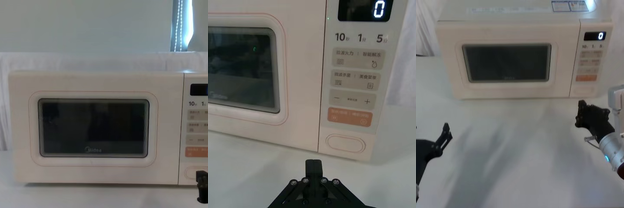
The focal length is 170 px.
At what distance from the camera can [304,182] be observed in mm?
138

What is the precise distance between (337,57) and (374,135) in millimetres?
120

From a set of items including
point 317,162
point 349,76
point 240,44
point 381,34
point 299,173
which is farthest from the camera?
point 299,173

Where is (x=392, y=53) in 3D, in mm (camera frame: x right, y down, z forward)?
(88, -55, 190)

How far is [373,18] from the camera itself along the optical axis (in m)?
0.180

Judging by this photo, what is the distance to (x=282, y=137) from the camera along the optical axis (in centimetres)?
28.3

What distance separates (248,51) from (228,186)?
191 millimetres

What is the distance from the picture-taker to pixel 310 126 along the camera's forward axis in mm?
259

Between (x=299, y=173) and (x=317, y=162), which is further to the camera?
(x=299, y=173)

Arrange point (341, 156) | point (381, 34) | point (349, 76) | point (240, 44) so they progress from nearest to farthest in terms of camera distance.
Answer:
point (381, 34) < point (349, 76) < point (240, 44) < point (341, 156)

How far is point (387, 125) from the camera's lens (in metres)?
0.382

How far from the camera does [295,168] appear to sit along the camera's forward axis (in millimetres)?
264

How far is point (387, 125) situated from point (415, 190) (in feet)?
0.529

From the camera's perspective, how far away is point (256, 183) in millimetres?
237

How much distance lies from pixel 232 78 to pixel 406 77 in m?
0.466

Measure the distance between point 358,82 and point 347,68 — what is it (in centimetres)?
2.1

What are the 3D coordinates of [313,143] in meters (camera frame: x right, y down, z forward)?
(0.002, 0.063, 0.273)

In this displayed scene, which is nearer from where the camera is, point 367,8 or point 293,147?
point 367,8

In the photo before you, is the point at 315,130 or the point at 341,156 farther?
the point at 341,156

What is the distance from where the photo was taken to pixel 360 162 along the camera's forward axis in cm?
28.2

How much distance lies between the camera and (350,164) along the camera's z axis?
0.278 meters

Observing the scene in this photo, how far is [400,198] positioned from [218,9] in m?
0.343

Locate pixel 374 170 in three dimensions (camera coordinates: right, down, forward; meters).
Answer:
(0.098, 0.104, 0.269)
